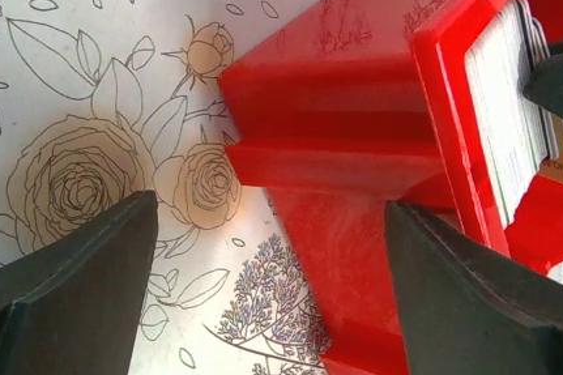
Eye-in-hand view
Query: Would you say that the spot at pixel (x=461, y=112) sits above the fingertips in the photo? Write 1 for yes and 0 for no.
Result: 1.
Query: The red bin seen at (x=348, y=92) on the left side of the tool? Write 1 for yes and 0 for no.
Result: 0
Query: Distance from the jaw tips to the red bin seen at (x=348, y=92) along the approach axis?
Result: 1.3cm.
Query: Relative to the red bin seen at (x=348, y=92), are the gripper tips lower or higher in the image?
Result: Lower.
